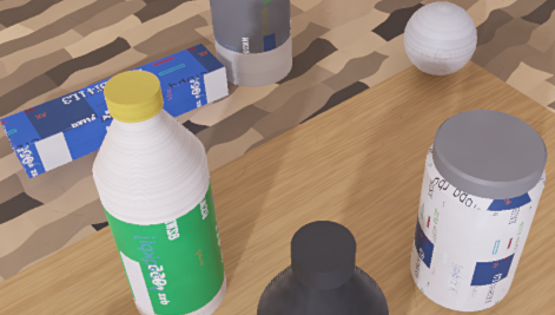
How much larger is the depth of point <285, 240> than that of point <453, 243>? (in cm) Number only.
11
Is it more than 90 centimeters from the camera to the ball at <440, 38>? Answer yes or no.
no
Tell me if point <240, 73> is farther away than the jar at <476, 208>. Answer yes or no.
yes
